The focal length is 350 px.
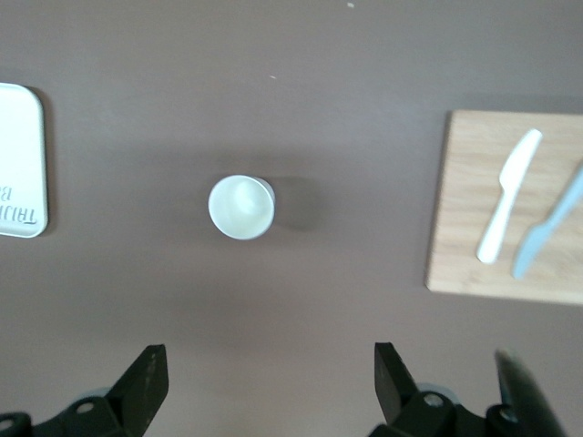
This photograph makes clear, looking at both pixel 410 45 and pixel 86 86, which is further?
pixel 86 86

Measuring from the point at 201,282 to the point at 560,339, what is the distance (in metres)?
0.52

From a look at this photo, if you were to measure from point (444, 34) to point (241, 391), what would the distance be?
58.3cm

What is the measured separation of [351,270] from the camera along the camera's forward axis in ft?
1.64

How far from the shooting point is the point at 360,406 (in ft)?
1.79

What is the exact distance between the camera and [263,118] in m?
0.47

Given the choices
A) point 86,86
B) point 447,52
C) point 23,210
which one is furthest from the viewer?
point 23,210

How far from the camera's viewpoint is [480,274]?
47.1cm

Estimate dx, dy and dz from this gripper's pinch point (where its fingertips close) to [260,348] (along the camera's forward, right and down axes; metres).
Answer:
(0.377, -0.040, 0.138)

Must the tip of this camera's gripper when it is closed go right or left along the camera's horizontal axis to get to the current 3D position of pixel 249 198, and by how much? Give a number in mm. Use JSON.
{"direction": "left", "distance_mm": 49}

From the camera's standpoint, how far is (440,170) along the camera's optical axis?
1.502 ft

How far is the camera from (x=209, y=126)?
0.48m

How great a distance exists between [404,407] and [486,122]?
0.42m

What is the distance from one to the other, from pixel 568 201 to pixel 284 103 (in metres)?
0.38

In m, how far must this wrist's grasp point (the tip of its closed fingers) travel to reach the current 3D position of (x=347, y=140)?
0.35

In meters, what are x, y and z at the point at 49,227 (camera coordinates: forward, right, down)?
(0.533, -0.373, 0.011)

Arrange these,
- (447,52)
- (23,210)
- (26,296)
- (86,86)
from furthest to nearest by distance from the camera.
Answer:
(26,296)
(23,210)
(86,86)
(447,52)

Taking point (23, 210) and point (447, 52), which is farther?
point (23, 210)

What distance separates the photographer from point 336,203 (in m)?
0.48

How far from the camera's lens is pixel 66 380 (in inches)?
23.34

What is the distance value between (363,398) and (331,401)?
50 millimetres

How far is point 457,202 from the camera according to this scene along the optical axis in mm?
454

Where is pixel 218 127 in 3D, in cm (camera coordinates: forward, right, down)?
(47.5, -10.2, -12.4)

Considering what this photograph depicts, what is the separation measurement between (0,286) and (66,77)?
0.35 meters

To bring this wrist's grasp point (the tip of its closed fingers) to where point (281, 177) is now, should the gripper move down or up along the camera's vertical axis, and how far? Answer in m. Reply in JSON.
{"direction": "up", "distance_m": 0.117}

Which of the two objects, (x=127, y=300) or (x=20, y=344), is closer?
(x=127, y=300)

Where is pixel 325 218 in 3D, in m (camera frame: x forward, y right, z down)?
(0.487, 0.044, -0.001)
